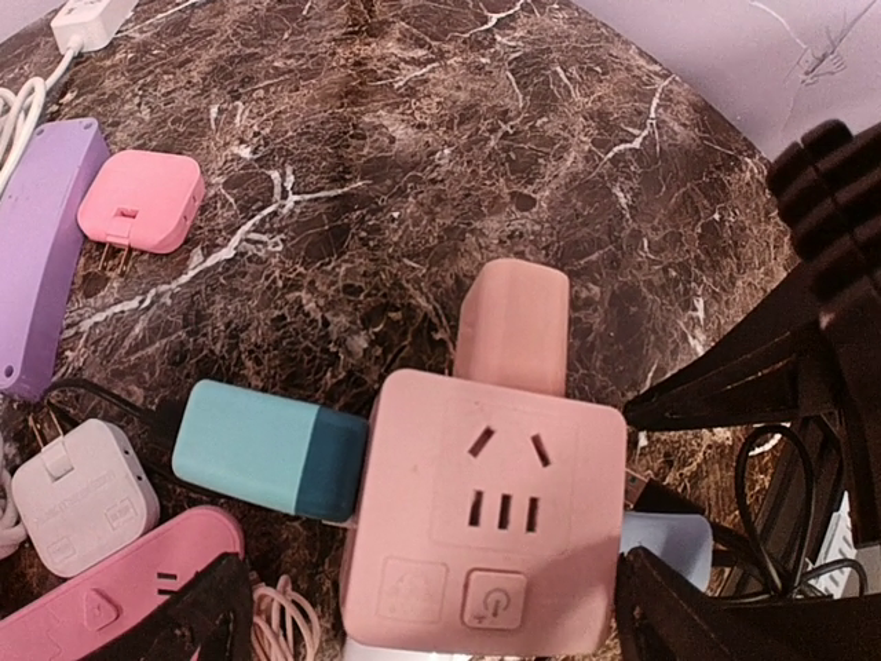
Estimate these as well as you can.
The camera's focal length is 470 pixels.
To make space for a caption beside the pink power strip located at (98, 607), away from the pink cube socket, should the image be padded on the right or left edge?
Left.
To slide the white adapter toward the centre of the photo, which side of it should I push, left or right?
Left.
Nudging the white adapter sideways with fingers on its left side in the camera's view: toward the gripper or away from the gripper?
Toward the gripper.
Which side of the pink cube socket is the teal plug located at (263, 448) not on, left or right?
Right.
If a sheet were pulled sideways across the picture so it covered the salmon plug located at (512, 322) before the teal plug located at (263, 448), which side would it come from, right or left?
Right.
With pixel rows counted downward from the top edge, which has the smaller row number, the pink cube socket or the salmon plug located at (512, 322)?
The salmon plug.
